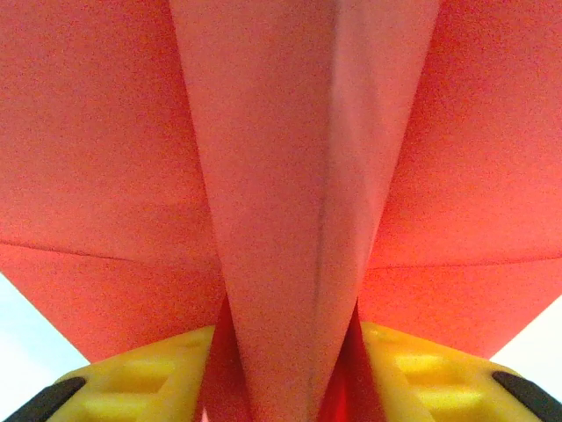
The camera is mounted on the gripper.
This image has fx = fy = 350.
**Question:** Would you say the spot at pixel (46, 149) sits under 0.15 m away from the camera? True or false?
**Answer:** True

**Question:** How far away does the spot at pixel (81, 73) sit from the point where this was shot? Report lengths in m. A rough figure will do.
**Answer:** Around 0.07 m

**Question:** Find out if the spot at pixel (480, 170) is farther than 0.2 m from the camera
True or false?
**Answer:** False

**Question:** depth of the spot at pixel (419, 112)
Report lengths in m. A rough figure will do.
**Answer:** Around 0.07 m

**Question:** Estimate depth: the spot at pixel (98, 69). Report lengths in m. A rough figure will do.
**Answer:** Around 0.07 m

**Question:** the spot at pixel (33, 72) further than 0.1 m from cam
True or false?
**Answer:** False

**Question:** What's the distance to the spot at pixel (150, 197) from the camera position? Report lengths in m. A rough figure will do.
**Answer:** Around 0.08 m

